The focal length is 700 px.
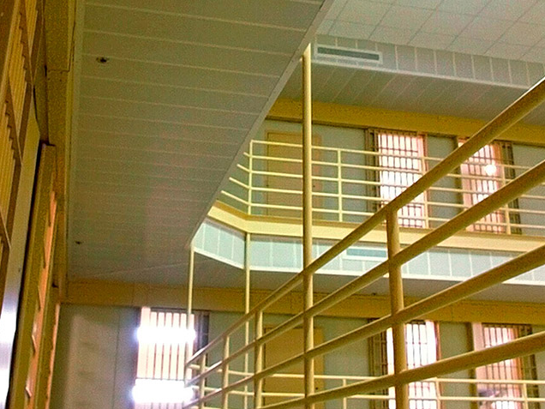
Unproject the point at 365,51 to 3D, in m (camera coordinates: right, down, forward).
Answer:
(1.39, -2.30, 10.50)

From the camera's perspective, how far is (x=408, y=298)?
432 inches

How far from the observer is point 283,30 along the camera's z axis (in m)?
4.13

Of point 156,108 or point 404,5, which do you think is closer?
point 156,108

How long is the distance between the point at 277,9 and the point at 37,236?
2437 mm

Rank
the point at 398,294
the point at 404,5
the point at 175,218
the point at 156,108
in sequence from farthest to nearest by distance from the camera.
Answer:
the point at 404,5
the point at 175,218
the point at 156,108
the point at 398,294

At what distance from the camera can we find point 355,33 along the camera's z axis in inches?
405

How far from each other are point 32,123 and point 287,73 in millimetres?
1651

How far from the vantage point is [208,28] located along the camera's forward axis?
13.5ft

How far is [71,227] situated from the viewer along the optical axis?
299 inches

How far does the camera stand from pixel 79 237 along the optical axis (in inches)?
315

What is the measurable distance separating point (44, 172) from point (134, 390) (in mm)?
5973

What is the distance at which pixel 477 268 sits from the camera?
9.63 m

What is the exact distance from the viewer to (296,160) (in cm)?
1070

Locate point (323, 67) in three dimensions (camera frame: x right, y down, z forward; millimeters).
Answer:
(758, -2047, 10430)

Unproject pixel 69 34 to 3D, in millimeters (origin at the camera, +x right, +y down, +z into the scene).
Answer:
(-1161, -971, 3975)

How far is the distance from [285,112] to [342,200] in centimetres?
174

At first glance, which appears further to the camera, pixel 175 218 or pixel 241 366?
pixel 241 366

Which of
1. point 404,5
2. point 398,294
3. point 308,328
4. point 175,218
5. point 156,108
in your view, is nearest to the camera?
point 398,294

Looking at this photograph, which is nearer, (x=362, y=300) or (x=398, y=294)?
(x=398, y=294)

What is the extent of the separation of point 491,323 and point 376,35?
16.3 ft

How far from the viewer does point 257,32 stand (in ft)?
13.6

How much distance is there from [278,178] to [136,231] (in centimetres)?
402
